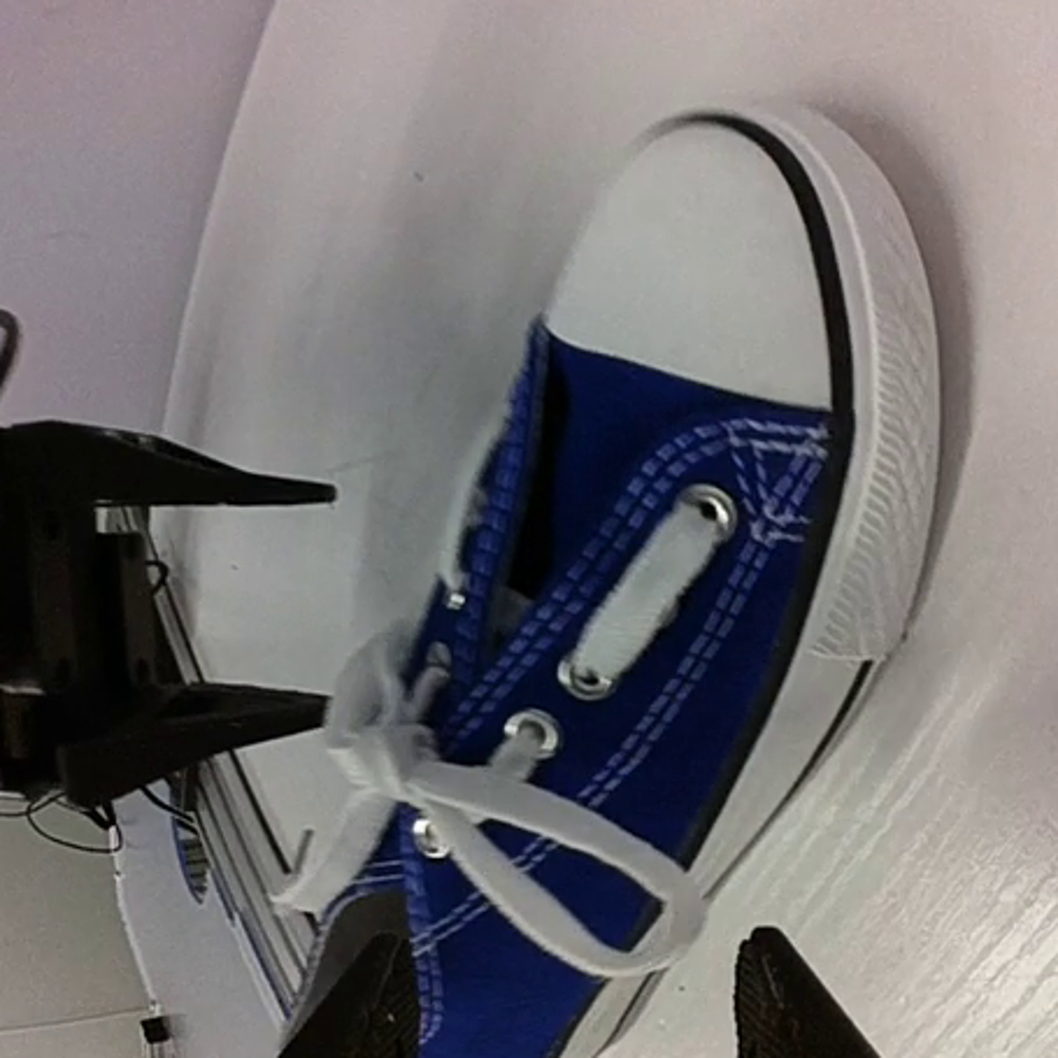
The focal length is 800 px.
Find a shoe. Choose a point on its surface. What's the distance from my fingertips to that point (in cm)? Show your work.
Where the fingertips would meet: pixel (596, 960), depth ≈ 9.4 cm
Shoe: pixel (684, 547), depth ≈ 12.4 cm
Ahead = object depth - fingertip depth = 12.4 - 9.4 = 3.0 cm
Right of the fingertips ≈ 1.4 cm
Down from the fingertips ≈ -5.3 cm
Distance = sqrt(ahead^2 + right^2 + down^2) = sqrt(3.0^2 + 1.4^2 + (-5.3)^2) = 6.2 cm
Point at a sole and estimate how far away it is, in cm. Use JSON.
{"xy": [856, 617], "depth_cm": 12.7}
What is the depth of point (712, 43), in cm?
17.2
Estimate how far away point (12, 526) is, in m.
0.170
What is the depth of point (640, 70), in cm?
19.1
